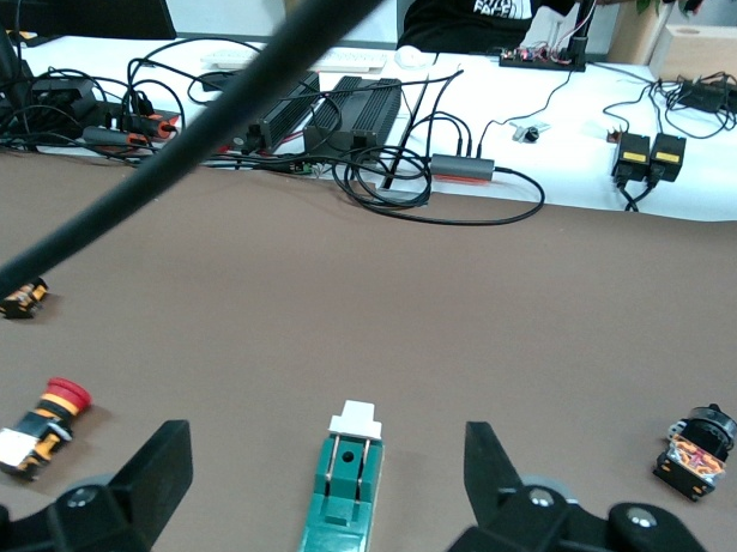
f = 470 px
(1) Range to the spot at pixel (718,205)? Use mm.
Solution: Roughly 675 millimetres
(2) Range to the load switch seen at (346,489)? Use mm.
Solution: Roughly 317 millimetres
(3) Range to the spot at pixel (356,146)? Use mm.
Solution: Roughly 728 millimetres
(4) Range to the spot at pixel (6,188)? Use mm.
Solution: Roughly 700 millimetres
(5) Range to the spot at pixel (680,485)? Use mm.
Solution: Roughly 350 millimetres
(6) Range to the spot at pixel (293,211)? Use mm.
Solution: Roughly 647 millimetres
